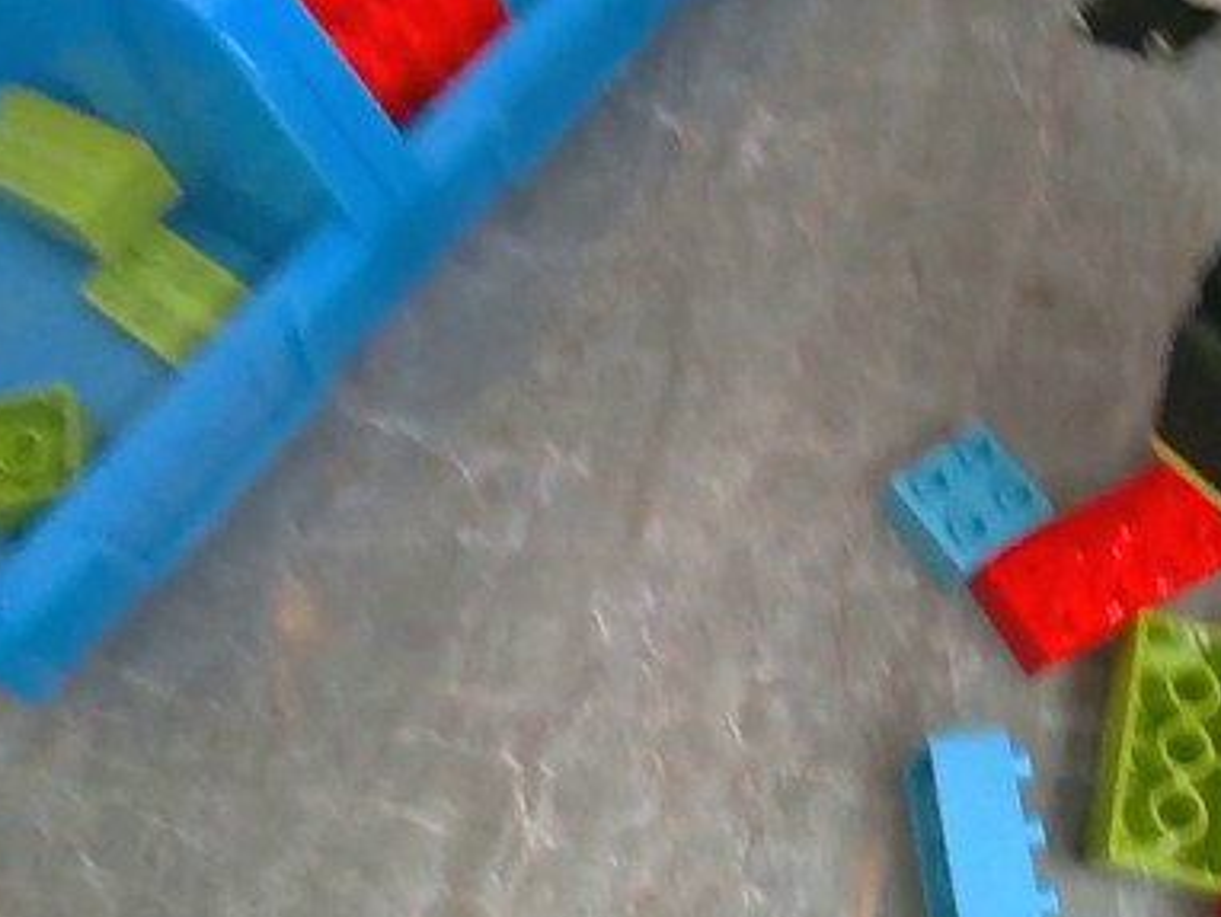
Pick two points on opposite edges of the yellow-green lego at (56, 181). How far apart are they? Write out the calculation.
Physical size ~ 3.6 cm
Endpoints: (33, 218), (98, 120)
Size in pixels = sqrt((98 - 33)**2 + (218 - 120)**2) = 118 px
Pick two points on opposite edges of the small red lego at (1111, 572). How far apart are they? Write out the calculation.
Physical size ~ 3.1 cm
Endpoints: (1075, 511), (1136, 612)
Size in pixels = sqrt((1136 - 1075)**2 + (612 - 511)**2) = 118 px
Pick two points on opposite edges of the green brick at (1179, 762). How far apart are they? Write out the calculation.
Physical size ~ 6.5 cm
Endpoints: (1165, 879), (1197, 625)
Size in pixels = sqrt((1197 - 1165)**2 + (879 - 625)**2) = 256 px
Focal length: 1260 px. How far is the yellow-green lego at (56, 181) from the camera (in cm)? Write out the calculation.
Distance = focal length * physical size / size in pixels = 1260 * 3.6 / 118 = 38.4 cm
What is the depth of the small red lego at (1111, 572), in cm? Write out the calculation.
Distance = focal length * physical size / size in pixels = 1260 * 3.1 / 118 = 33.1 cm
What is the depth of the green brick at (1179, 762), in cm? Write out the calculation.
Distance = focal length * physical size / size in pixels = 1260 * 6.5 / 256 = 32.0 cm
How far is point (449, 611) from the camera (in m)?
0.344
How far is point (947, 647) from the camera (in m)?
0.340
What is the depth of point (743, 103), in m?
0.407
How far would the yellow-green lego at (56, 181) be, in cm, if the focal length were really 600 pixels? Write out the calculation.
Distance = focal length * physical size / size in pixels = 600 * 3.6 / 118 = 18.3 cm
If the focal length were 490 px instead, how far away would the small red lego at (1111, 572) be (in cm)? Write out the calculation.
Distance = focal length * physical size / size in pixels = 490 * 3.1 / 118 = 12.9 cm
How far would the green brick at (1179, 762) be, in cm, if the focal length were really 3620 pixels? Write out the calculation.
Distance = focal length * physical size / size in pixels = 3620 * 6.5 / 256 = 91.9 cm
